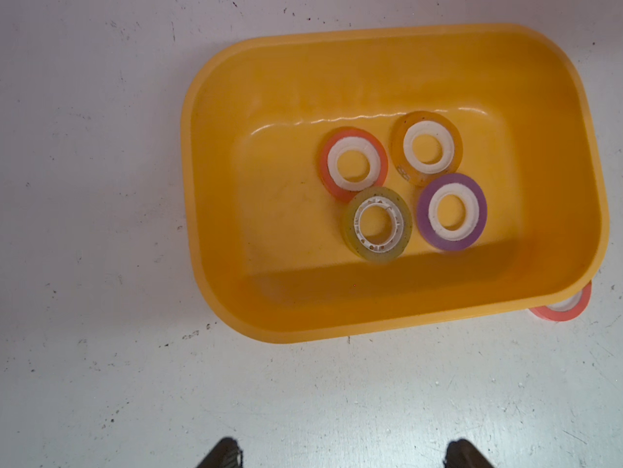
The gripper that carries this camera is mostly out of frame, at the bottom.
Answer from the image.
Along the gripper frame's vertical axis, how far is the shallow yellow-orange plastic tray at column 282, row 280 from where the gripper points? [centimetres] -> Down by 2.6 cm
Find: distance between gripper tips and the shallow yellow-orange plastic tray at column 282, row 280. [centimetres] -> 16.0 cm
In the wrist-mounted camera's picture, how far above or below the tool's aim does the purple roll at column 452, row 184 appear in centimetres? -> Up by 3.2 cm
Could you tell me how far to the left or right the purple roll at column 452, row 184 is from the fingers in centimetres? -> Right by 8.4 cm
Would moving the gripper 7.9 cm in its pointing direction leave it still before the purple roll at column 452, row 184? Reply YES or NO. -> YES
